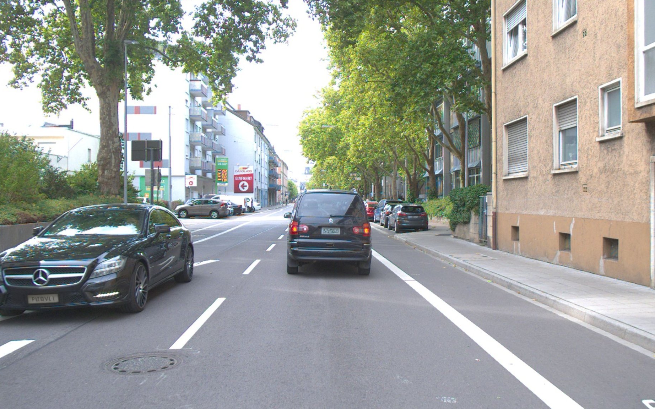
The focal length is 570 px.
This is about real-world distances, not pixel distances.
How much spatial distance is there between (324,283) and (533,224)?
6.54 m

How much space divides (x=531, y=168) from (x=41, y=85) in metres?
31.4

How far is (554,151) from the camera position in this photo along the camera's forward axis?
42.8 ft

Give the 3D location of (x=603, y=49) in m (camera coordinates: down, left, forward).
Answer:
(-2.81, -5.24, 10.79)

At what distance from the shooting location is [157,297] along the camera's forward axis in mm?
8510

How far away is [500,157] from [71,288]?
1263cm

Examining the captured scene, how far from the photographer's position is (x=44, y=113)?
35081 mm

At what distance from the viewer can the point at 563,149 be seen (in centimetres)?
1286

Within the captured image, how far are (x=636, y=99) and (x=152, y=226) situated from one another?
26.4 ft

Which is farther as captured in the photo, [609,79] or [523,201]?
[523,201]

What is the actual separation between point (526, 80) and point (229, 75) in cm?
2733

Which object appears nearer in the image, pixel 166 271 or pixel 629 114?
pixel 166 271

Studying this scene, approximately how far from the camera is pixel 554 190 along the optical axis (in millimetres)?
13027

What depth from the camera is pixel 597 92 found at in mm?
11001

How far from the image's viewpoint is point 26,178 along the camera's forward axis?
19.2 meters

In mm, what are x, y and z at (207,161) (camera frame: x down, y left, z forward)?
(-5630, 16218, 78105)

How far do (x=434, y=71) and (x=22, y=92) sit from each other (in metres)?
25.5

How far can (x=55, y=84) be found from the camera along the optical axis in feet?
118

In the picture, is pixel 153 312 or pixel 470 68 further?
pixel 470 68

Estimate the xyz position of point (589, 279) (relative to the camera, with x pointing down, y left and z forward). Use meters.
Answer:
(1.27, -4.66, 10.13)

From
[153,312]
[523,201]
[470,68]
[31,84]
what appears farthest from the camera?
[31,84]

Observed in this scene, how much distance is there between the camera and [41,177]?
20.0 metres

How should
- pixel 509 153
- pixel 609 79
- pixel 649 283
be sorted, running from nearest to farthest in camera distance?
pixel 649 283, pixel 609 79, pixel 509 153
